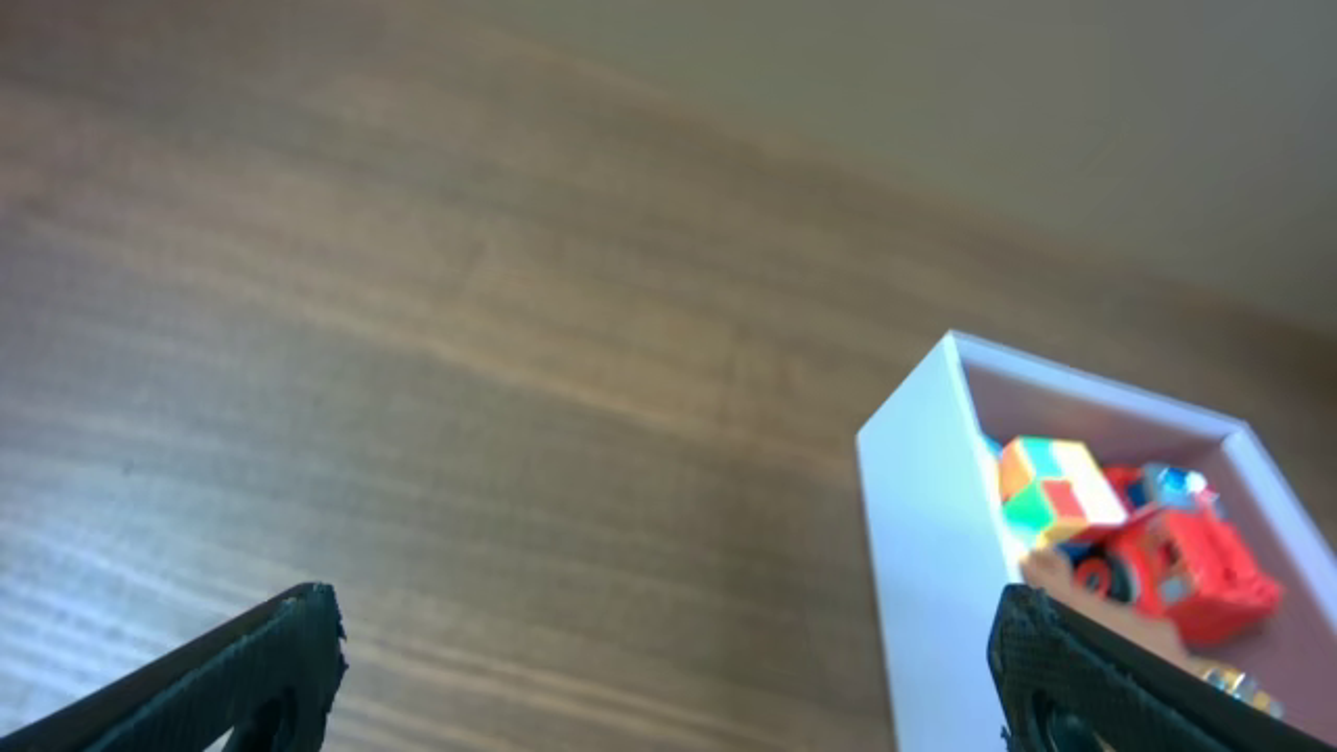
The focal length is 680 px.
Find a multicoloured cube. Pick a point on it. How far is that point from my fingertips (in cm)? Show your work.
Where the fingertips would meet: pixel (663, 617), depth ≈ 9.5 cm
Multicoloured cube: pixel (1066, 508), depth ≈ 34.3 cm
Ahead = object depth - fingertip depth = 34.3 - 9.5 = 24.8 cm
Right of the fingertips ≈ 20.3 cm
Down from the fingertips ≈ 3.3 cm
Distance = √(ahead² + right² + down²) = √(24.8² + 20.3² + 3.3²) = 32.2 cm
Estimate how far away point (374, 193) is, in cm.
41.2
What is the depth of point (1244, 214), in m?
0.640
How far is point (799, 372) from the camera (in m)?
0.425
